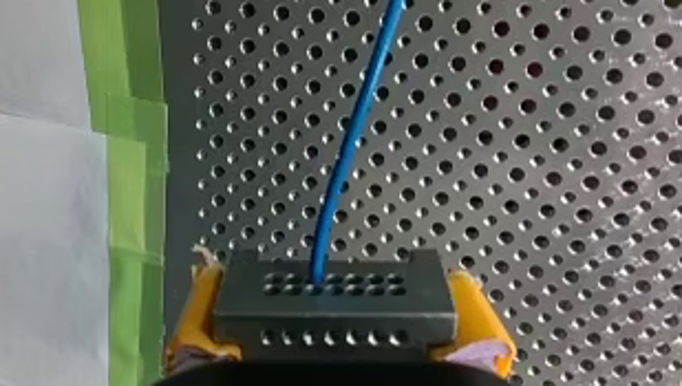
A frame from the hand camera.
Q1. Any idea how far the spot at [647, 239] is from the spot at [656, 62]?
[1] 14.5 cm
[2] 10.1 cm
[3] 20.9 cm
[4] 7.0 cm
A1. [2]

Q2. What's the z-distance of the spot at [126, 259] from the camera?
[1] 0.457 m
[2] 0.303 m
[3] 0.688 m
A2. [1]

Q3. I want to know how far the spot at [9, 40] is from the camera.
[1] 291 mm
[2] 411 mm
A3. [2]

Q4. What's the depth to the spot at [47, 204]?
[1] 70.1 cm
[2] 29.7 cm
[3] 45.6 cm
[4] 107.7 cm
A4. [3]

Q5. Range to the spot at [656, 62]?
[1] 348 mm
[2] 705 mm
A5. [1]

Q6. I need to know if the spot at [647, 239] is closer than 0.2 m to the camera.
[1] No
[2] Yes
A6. [1]

